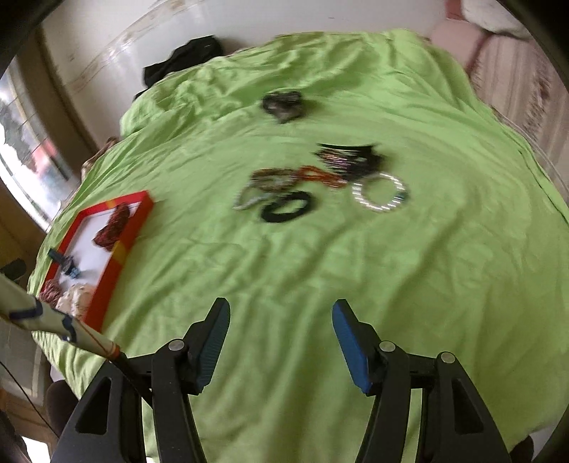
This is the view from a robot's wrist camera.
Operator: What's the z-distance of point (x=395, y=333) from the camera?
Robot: Around 144 millimeters.
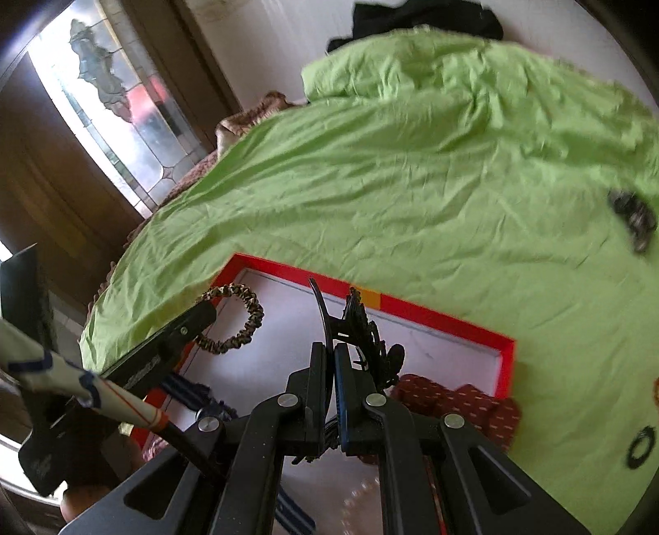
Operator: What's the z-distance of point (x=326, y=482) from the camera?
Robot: Around 137 millimeters.
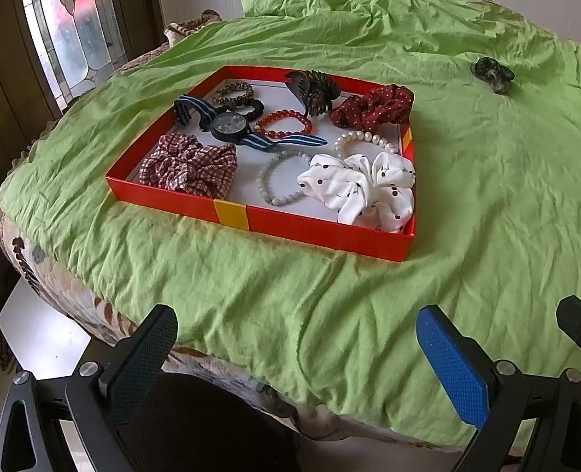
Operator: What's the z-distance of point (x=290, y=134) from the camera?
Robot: Around 272 millimeters.
